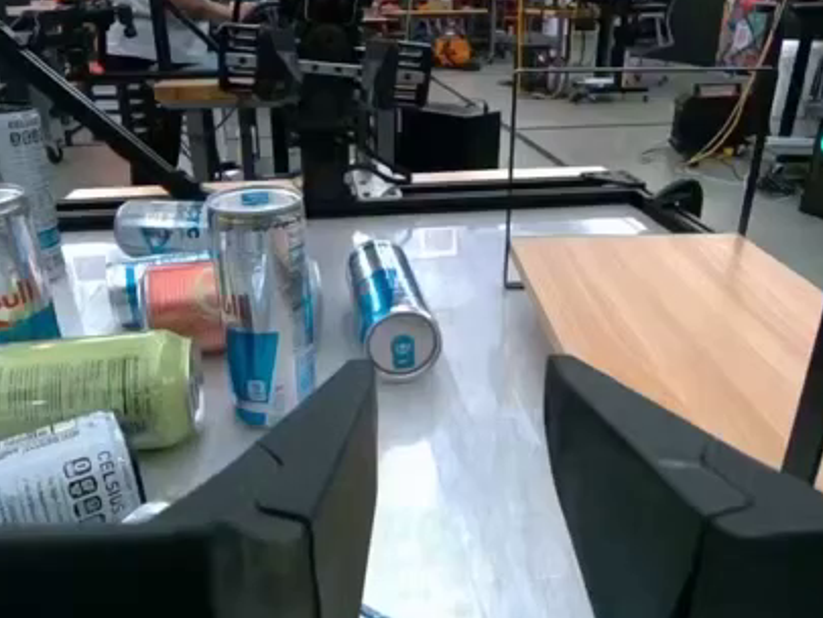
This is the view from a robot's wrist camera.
Which direction, right or left, do you sweep the green can at column 25, row 385 to get it farther from the gripper, as the camera sees it?
left
Would pushing the green can at column 25, row 385 away from the silver-blue can at column 257, row 214 send it rightward in this image?
no
Which direction in the picture, left or right, would the silver-blue can at column 257, row 214 travel if it were pushed directly toward the gripper?
right
